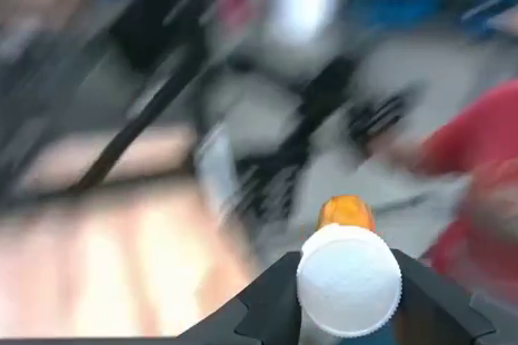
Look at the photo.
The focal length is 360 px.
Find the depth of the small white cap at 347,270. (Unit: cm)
8.4 centimeters
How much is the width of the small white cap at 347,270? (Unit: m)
0.025 meters
